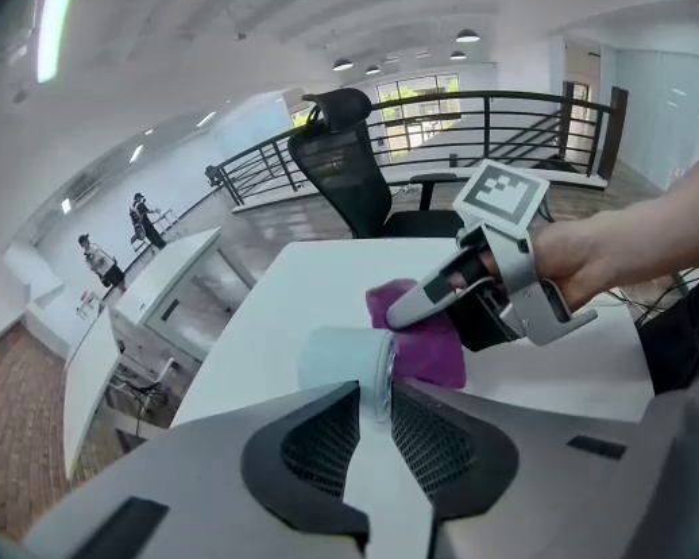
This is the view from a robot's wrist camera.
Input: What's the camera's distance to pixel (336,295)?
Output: 0.405 meters.
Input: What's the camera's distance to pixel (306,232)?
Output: 2.303 meters.
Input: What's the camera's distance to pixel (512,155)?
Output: 2.187 meters.
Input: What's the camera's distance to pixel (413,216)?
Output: 1.036 meters.
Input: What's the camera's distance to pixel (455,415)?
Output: 0.059 meters.
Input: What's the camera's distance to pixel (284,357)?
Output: 0.338 meters.
